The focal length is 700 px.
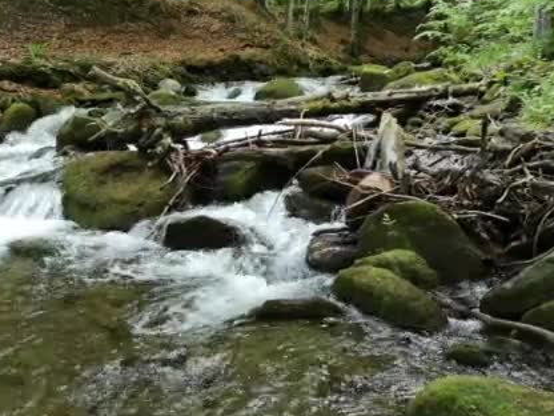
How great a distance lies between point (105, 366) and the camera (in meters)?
5.36

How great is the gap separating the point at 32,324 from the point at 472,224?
4.62m

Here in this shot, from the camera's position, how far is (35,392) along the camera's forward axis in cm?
487

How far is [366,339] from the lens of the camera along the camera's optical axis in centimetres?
593

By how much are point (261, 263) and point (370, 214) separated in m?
1.36

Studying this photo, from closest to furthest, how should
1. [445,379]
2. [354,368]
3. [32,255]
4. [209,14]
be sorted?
[445,379] < [354,368] < [32,255] < [209,14]

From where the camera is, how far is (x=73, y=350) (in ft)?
18.4

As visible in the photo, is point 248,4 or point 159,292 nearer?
point 159,292

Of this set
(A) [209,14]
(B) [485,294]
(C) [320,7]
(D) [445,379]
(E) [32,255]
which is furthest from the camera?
(C) [320,7]

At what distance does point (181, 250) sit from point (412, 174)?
288 centimetres

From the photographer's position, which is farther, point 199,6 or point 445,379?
point 199,6

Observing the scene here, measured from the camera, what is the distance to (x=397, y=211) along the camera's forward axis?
7.34 meters

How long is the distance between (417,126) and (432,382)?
728 centimetres

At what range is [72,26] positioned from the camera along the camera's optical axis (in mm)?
23577

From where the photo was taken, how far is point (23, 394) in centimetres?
484

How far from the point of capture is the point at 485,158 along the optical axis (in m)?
7.32

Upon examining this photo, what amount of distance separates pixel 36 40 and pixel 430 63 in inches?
481

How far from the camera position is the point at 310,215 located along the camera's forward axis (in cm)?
882

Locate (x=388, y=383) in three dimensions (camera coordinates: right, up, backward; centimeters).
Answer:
(82, -130, -521)

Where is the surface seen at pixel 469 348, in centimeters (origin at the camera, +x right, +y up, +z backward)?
(152, -111, -558)

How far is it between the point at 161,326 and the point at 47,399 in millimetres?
1572

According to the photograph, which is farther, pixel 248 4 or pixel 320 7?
pixel 320 7

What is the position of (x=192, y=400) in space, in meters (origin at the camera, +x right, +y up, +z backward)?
(-0.60, -1.36, -4.88)
